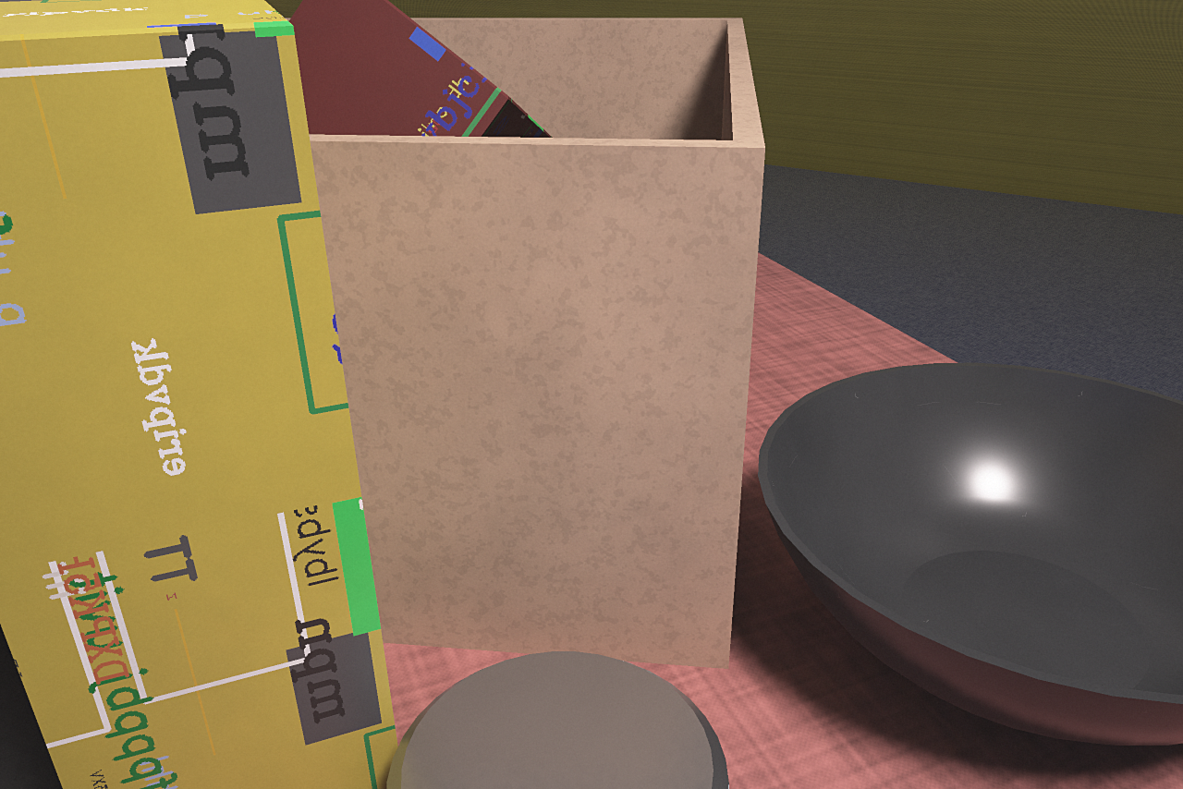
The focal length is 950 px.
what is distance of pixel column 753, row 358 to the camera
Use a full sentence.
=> From the lens, pixel column 753, row 358 is about 0.526 meters away.
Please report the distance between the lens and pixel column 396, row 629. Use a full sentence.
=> Looking through the camera, pixel column 396, row 629 is about 0.323 meters away.
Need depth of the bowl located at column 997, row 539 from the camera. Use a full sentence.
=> The distance from the camera to the bowl located at column 997, row 539 is 0.366 meters.
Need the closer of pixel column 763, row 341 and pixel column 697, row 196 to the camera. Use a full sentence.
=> Looking at pixel column 763, row 341 and pixel column 697, row 196, what sits nearer the lens is pixel column 697, row 196.
